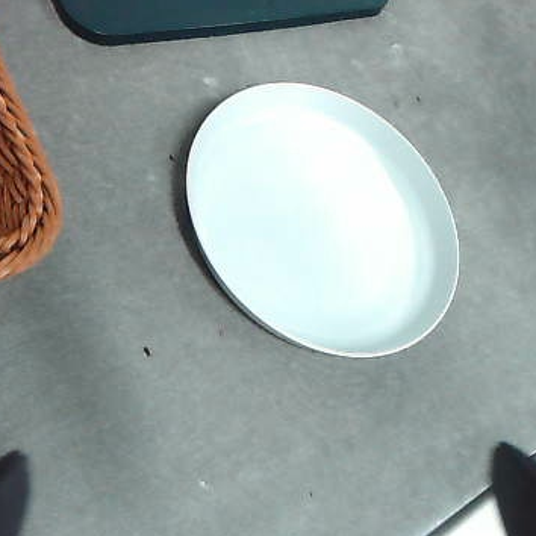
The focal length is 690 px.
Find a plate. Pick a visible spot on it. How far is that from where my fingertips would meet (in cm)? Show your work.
Where the fingertips would meet: pixel (268, 465), depth ≈ 12.3 cm
Plate: pixel (323, 217), depth ≈ 43.4 cm
Forward = object depth - fingertip depth = 43.4 - 12.3 = 31.1 cm
Right of the fingertips ≈ 3.7 cm
Down from the fingertips ≈ -8.2 cm
Total distance = √(forward² + right² + down²) = √(31.1² + 3.7² + (-8.2)²) = 32.4 cm
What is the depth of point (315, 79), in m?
0.49
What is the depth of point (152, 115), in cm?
41.3
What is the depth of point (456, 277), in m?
0.44
